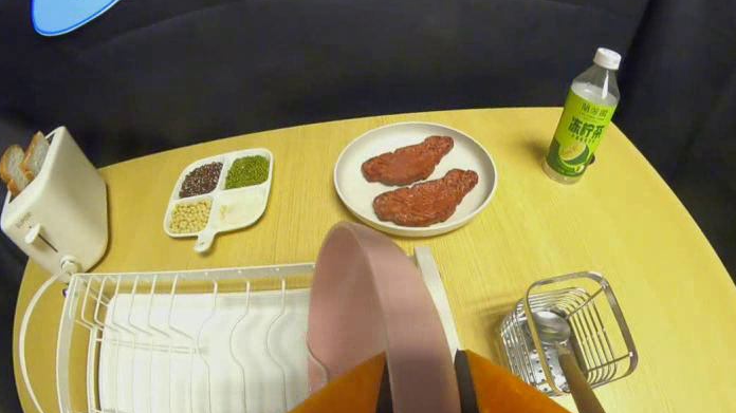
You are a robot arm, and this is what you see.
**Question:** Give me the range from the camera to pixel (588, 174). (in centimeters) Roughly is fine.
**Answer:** About 42 centimeters.

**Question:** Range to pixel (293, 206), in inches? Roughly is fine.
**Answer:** Close to 17 inches.

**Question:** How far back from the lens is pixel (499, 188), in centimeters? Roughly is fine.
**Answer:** The depth is 42 centimeters.

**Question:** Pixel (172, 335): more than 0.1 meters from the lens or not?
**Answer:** Yes

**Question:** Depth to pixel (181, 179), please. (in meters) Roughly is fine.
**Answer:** 0.48 meters from the camera.

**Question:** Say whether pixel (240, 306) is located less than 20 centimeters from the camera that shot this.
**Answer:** No

